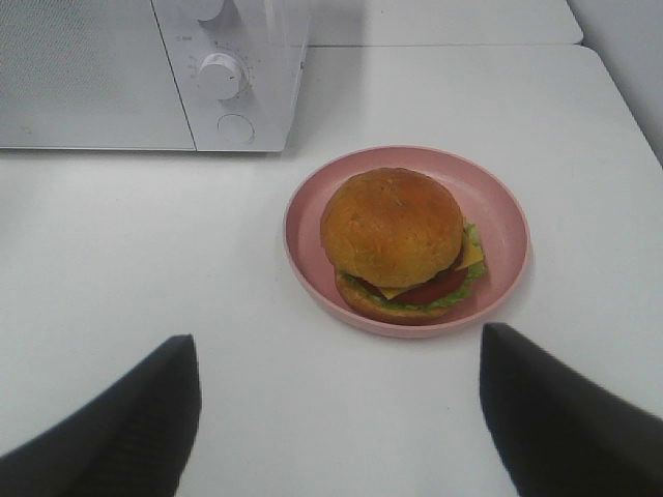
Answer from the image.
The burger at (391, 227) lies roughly 23.7 centimeters from the fingertips.
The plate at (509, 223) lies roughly 36.8 centimeters from the fingertips.
